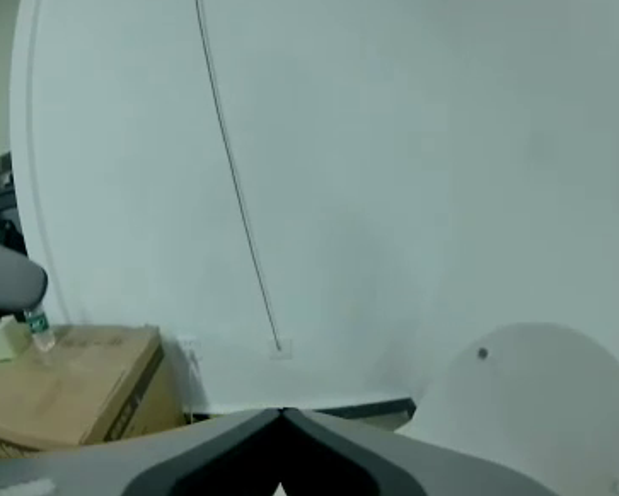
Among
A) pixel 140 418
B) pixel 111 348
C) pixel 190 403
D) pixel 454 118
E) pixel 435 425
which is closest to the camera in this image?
pixel 435 425

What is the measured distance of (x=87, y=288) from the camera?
73.7 cm

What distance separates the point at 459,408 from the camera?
0.32 m

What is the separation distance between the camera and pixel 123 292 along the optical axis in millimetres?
761

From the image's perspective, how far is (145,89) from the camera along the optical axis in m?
0.64

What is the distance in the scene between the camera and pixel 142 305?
2.560ft

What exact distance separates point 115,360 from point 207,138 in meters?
0.67

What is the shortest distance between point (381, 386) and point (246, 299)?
0.67m

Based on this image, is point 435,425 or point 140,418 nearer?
point 435,425

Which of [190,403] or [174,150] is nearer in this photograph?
[174,150]

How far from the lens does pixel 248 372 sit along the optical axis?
0.88 metres

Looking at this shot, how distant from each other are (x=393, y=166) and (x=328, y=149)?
20.7cm

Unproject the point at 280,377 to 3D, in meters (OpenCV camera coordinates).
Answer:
(-0.107, 0.496, 0.904)

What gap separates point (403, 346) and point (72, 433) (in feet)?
3.45

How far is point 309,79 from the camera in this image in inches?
27.60

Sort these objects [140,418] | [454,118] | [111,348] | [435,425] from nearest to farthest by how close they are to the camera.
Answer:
[435,425]
[140,418]
[111,348]
[454,118]

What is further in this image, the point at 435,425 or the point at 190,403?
the point at 190,403

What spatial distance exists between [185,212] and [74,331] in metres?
0.58

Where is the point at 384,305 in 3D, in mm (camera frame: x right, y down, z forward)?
(269, 201, 891)

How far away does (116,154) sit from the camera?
668mm

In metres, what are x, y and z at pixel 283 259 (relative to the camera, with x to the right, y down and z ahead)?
(-0.080, 0.037, 0.809)

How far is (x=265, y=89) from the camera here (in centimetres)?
69.2

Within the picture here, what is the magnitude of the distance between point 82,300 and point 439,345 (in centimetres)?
135.0
